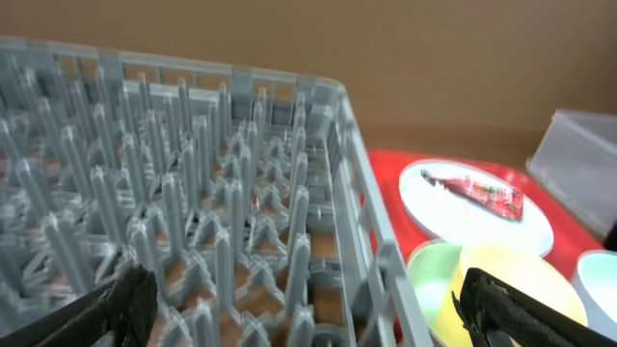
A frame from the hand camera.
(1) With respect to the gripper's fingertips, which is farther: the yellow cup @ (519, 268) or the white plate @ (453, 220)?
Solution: the white plate
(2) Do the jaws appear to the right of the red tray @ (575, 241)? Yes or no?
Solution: no
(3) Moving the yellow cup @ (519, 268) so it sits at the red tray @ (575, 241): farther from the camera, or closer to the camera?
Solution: farther
